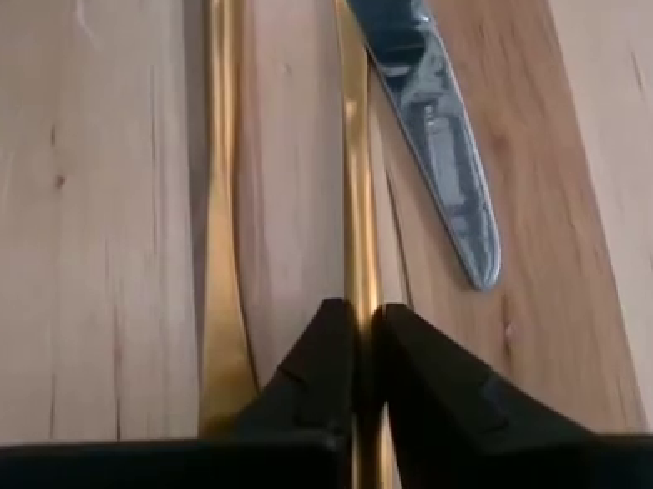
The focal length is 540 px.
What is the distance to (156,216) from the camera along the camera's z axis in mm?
96

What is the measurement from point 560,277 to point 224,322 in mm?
54

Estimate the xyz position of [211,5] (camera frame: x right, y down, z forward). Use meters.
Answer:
(-0.022, -0.046, 0.102)

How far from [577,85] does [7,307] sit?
109 millimetres

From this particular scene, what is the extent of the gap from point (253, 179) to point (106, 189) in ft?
0.088

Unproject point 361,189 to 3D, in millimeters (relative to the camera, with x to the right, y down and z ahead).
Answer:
(6, -9, 89)

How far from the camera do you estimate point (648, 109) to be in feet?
0.315

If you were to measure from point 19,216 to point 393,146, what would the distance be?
6.9 centimetres

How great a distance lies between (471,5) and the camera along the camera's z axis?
0.305ft

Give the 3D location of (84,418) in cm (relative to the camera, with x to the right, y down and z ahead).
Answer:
(-4.1, 2.9, 9.1)

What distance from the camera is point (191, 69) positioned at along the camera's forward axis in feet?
0.332

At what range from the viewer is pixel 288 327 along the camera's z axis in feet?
0.291

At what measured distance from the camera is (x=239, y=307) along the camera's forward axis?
8.8cm

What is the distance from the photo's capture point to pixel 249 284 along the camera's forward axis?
3.58 inches

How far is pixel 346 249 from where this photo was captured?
0.089 meters

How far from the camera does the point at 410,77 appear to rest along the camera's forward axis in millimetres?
91

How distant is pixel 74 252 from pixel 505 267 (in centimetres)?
7.5

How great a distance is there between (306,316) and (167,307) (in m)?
0.023
